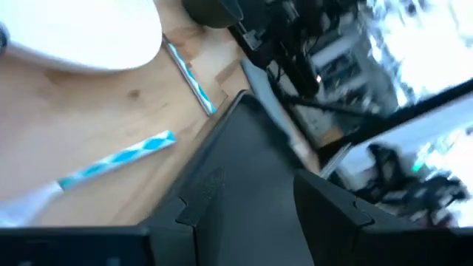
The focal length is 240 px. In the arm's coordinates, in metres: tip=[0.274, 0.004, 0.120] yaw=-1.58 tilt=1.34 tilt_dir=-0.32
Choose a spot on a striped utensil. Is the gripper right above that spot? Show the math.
Striped utensil: pixel (20, 209)
Going straight down, the gripper lands at: (110, 247)
Offset right in the picture ~ -0.056 m
Offset up in the picture ~ 0.001 m
Picture right, in the arm's axes = (cos(yaw), sin(yaw)) = (cos(-1.58), sin(-1.58)) = (-0.009, -1.000)
Picture up, in the arm's axes = (-sin(yaw), cos(yaw)) = (1.000, -0.009)
Move = offset right * picture right + offset up * picture up = -0.056 * (-0.009, -1.000) + 0.001 * (1.000, -0.009) = (0.002, 0.056) m
Target = tip + move = (0.274, 0.004) + (0.002, 0.056) = (0.276, 0.060) m
Length of the move = sqrt(0.002**2 + 0.056**2) = 0.056 m
Lined up (within 0.02 m)? 0.056 >= 0.02, so no
